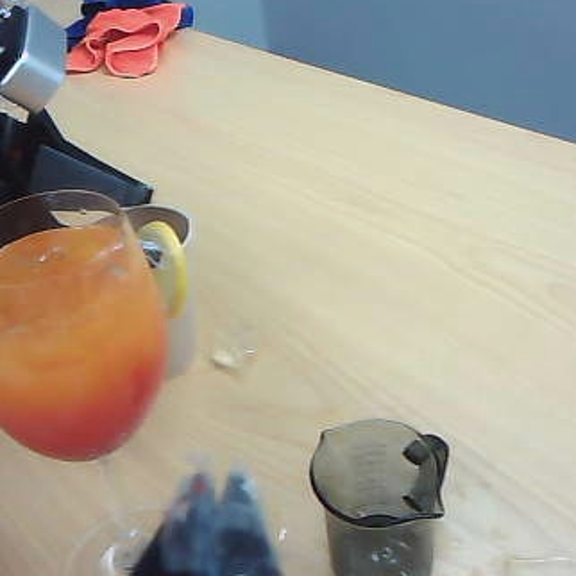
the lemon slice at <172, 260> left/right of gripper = Left.
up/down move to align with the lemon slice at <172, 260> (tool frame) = Down: 19.6 centimeters.
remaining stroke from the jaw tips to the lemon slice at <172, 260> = 29.6 centimeters.
